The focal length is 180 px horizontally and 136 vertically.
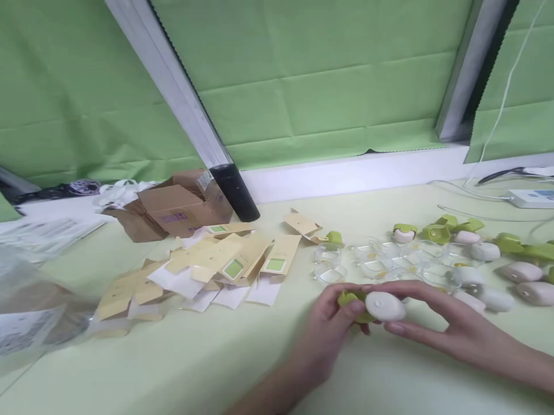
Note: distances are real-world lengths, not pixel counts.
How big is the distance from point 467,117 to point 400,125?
6.97 inches

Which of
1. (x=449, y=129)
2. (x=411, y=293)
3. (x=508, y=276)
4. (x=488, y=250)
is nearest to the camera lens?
(x=411, y=293)

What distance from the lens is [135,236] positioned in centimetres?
59.6

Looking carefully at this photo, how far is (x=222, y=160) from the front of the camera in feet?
2.093

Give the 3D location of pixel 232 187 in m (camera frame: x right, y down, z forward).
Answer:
(-0.111, -0.069, 0.496)

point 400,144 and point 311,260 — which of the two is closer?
point 311,260

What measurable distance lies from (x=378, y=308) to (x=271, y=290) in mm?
207

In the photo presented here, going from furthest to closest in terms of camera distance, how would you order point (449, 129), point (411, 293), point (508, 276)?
point (449, 129) → point (508, 276) → point (411, 293)

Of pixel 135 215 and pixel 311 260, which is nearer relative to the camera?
pixel 311 260

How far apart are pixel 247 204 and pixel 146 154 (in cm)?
47.7

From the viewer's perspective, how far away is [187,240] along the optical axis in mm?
451

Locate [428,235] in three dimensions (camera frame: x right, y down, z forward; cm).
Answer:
(30.6, 7.7, 33.9)

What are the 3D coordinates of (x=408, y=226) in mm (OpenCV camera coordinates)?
(272, 53, 352)

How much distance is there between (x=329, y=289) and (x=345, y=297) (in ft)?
0.088

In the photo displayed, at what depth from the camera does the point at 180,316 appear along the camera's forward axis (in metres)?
0.333

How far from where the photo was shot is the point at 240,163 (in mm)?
672

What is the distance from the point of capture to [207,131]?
0.569 m

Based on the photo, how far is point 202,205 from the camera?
0.485 metres

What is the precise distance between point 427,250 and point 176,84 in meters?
0.777

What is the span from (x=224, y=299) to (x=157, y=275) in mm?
132

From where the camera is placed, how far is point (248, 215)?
1.836 ft

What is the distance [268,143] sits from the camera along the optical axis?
61.6 centimetres

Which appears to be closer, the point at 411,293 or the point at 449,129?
the point at 411,293
